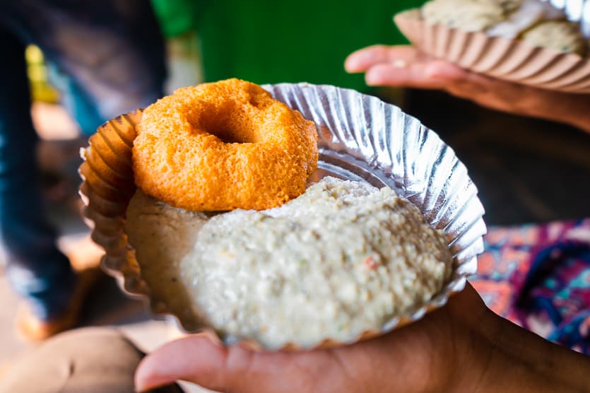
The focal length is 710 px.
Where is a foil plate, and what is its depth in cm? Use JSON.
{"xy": [343, 155], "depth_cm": 30.6}
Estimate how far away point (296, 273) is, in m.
0.237
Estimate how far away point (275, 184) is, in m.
0.274
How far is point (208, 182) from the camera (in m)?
0.267
